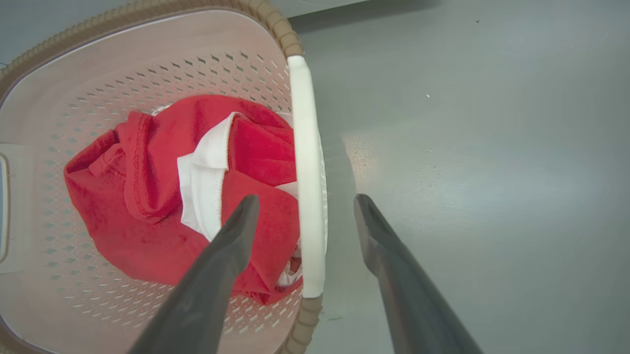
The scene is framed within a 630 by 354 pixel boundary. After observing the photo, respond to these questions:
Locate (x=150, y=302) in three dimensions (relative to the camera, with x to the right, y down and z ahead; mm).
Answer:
(-158, 103, 229)

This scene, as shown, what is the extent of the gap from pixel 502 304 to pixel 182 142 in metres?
0.32

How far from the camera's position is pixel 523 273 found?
0.20 m

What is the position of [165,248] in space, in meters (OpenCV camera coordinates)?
(-0.131, 0.046, 0.211)

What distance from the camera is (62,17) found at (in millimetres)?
212

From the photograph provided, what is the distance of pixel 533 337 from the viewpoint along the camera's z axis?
197 mm

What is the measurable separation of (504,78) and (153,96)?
330 mm

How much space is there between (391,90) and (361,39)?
0.219 feet

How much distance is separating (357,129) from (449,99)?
0.09m

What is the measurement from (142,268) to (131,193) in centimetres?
6.8

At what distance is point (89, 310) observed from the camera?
215 millimetres

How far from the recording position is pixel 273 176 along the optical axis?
0.20 metres

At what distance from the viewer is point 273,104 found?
227 mm

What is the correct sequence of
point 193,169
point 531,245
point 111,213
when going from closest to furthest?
point 193,169 < point 531,245 < point 111,213

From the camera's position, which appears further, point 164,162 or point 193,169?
point 164,162

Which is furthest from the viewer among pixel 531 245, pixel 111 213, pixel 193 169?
pixel 111 213

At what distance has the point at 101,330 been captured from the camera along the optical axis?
19.9cm

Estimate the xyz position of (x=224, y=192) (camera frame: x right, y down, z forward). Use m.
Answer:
(-0.061, -0.002, 0.164)

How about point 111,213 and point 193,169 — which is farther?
point 111,213

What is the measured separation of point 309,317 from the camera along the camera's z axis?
0.10m

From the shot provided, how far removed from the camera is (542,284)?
7.82 inches

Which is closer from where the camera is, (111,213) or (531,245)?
(531,245)

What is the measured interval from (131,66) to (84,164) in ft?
0.39
